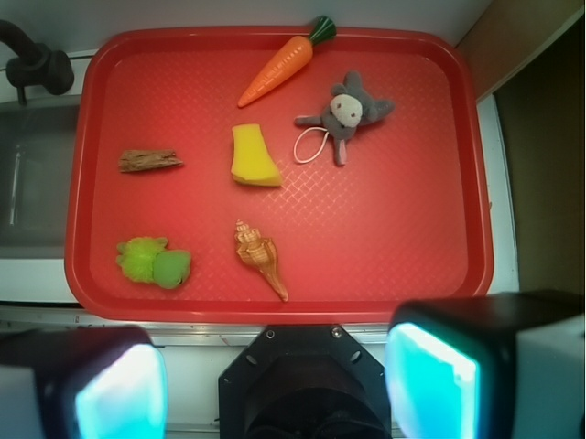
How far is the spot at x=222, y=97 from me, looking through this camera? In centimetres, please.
Maybe 30.1 cm.

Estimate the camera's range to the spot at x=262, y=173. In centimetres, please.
Maybe 27.9 cm.

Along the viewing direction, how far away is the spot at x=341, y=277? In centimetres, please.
Depth: 28.8 cm.

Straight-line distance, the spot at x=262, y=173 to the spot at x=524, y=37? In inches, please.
About 9.9 in apart.

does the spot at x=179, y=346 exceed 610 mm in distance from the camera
no

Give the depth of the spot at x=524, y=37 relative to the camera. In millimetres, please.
Looks like 223 mm.

